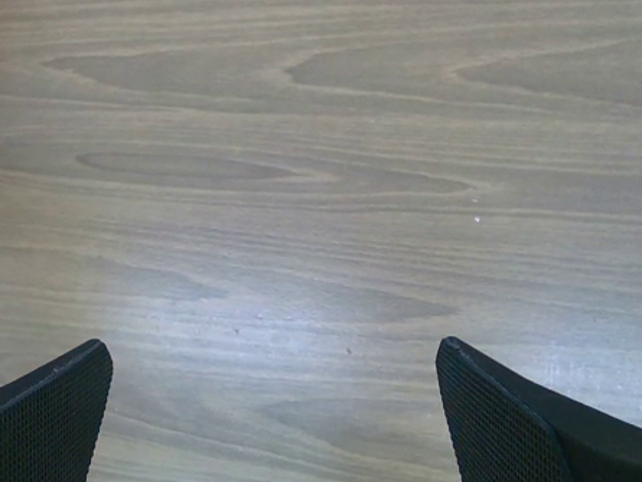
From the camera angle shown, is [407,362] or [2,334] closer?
[407,362]

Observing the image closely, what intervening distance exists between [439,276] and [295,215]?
3.66 inches

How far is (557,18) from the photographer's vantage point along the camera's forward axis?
1.150 ft

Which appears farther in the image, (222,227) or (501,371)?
(222,227)

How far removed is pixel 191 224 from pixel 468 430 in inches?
10.49

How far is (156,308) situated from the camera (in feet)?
1.138

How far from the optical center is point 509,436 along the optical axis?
0.099m

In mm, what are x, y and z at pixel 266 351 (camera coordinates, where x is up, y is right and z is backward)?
(-64, -32, -326)

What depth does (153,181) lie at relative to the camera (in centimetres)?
37.2

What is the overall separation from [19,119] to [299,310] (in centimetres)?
25.9

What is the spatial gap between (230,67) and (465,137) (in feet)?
0.534

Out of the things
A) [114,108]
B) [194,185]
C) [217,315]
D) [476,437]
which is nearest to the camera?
[476,437]

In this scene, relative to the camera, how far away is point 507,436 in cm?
10.1

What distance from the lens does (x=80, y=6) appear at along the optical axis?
42.7 centimetres

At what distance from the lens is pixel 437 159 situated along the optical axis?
34.0cm

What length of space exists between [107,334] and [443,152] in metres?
0.234

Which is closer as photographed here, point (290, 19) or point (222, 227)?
point (222, 227)

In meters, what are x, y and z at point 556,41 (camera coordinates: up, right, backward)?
(0.117, 0.138, -0.347)

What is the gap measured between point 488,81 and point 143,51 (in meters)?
0.236

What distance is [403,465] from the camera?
0.968 ft

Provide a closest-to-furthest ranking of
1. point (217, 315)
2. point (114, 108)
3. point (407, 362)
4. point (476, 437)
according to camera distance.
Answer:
point (476, 437) → point (407, 362) → point (217, 315) → point (114, 108)

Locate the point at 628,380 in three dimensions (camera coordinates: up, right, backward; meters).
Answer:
(-0.070, 0.155, -0.287)

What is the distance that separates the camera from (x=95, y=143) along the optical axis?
1.278ft
